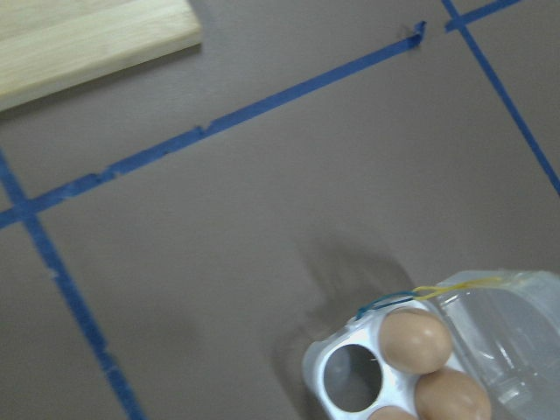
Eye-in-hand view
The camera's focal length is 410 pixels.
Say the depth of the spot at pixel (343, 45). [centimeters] 34.1 centimeters.
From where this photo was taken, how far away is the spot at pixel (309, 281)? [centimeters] 29.8 centimeters.
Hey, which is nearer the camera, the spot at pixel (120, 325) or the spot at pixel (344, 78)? The spot at pixel (120, 325).
